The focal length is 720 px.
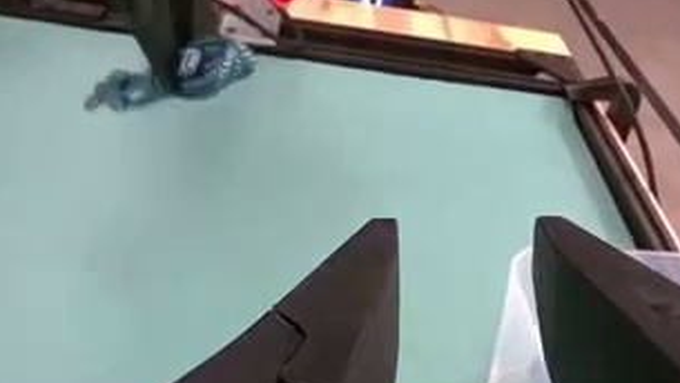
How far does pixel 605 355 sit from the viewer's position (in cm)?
7.7

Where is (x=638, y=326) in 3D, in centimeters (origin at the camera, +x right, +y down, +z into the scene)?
(2.9, 1.3, 6.9)

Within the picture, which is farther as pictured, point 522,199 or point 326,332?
point 522,199

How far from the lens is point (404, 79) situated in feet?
2.163

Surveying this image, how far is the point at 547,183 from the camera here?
558 mm

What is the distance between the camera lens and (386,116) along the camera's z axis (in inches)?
23.79

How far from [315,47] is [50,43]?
0.221 metres

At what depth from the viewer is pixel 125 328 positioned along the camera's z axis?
392 millimetres

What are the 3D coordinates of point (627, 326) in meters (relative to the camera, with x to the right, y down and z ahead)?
(0.028, 0.013, 0.070)

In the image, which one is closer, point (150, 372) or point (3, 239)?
point (150, 372)

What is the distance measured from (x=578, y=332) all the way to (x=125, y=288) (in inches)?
14.19

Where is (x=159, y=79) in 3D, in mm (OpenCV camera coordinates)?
(-90, -57, 373)

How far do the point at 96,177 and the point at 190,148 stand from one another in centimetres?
6.9

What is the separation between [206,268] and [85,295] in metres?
0.065

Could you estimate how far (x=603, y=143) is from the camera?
23.64 inches

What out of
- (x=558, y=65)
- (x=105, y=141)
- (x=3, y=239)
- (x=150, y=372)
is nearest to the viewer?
(x=150, y=372)

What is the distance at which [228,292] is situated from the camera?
1.386ft

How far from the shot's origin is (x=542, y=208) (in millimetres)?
532

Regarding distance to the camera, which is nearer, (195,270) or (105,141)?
(195,270)

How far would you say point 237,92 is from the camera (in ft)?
1.959

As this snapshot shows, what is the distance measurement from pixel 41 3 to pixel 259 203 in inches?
11.82

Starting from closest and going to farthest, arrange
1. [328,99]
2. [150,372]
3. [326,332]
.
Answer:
1. [326,332]
2. [150,372]
3. [328,99]

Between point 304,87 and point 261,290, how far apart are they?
9.50 inches
